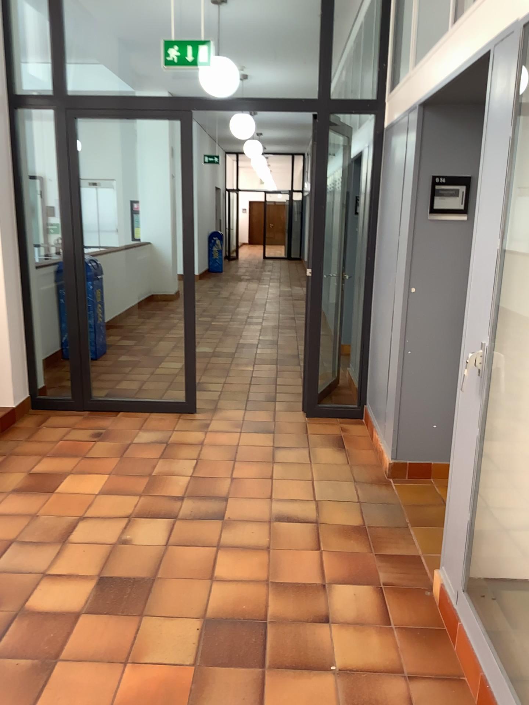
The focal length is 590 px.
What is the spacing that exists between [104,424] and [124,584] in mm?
1998

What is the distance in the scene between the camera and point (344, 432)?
434cm

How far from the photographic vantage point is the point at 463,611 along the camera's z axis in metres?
2.20

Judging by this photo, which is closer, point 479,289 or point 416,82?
point 479,289

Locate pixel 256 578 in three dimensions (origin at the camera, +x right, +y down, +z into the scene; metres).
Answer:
(-0.03, 1.03, 2.58)

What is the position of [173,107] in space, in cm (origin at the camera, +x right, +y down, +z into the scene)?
(-64, -169, 416)

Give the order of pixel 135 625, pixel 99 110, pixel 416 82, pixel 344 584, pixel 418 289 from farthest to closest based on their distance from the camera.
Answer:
pixel 99 110, pixel 418 289, pixel 416 82, pixel 344 584, pixel 135 625

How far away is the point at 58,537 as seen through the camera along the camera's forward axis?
2881 millimetres

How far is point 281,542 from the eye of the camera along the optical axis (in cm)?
287

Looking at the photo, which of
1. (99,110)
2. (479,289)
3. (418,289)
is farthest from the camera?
(99,110)

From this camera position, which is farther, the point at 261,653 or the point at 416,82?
the point at 416,82

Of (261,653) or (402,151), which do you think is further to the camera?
(402,151)

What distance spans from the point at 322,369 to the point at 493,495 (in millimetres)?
2577

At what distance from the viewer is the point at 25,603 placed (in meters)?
2.39

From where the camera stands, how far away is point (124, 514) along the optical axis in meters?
3.09

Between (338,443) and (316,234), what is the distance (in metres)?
1.59

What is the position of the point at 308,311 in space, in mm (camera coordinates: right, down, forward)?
(355, -263, 4594)

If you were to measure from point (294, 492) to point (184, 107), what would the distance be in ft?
9.04

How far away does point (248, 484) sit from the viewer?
3.48 metres

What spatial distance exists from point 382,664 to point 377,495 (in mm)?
1298

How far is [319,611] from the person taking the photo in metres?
2.38

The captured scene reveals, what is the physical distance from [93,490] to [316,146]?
280 cm

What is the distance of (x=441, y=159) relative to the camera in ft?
10.6
